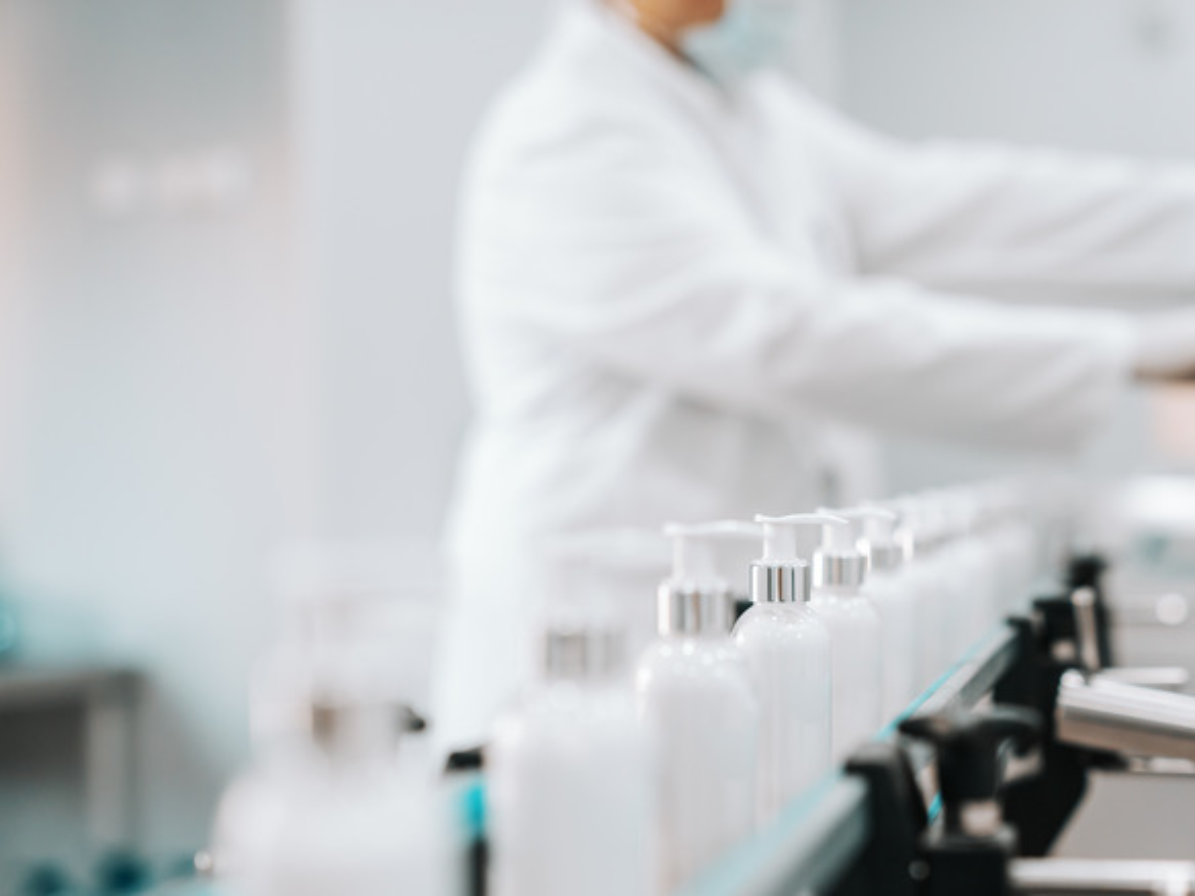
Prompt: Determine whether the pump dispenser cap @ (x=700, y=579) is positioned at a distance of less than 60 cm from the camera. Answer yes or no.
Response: no

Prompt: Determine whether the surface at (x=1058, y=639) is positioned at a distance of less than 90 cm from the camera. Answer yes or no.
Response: no

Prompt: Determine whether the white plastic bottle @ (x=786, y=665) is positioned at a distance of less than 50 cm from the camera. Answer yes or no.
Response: no

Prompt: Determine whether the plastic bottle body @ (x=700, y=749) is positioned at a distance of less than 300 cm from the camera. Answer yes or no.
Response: yes

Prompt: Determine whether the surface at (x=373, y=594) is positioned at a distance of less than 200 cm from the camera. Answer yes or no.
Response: yes

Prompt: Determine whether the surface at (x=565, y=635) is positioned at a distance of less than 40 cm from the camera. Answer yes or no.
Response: no

